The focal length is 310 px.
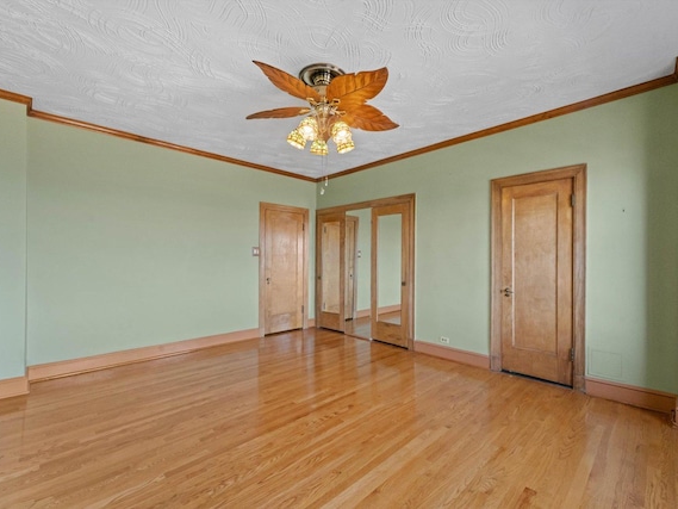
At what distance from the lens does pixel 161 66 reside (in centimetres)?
258

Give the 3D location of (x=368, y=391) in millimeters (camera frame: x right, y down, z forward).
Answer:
(303, 1359, 3055)

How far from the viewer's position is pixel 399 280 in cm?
456

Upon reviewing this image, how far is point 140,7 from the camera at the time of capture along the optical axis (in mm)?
1991

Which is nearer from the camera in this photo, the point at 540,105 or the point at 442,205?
the point at 540,105

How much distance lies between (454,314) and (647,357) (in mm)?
1817

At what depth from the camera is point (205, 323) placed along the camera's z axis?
469 cm

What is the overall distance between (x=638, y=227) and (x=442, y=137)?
7.32ft

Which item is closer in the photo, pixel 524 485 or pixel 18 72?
pixel 524 485

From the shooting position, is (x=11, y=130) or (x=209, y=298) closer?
(x=11, y=130)

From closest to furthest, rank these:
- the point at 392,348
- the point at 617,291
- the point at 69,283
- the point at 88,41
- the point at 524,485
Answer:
1. the point at 524,485
2. the point at 88,41
3. the point at 617,291
4. the point at 69,283
5. the point at 392,348

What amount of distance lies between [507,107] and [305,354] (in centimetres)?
380

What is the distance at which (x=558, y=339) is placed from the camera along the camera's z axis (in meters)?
3.08

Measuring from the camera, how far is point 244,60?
2.45 meters

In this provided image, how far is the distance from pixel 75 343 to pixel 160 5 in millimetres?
3641

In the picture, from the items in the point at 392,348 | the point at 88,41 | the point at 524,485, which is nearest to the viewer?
the point at 524,485

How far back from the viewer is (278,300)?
553cm

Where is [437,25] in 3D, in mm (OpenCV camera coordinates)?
(661, -1519, 2024)

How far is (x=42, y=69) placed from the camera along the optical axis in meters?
2.70

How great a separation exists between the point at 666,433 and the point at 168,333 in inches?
206

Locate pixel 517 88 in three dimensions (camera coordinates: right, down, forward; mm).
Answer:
(1627, -1502, 2728)

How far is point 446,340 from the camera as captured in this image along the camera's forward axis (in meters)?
4.00

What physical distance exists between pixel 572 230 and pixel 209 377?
163 inches
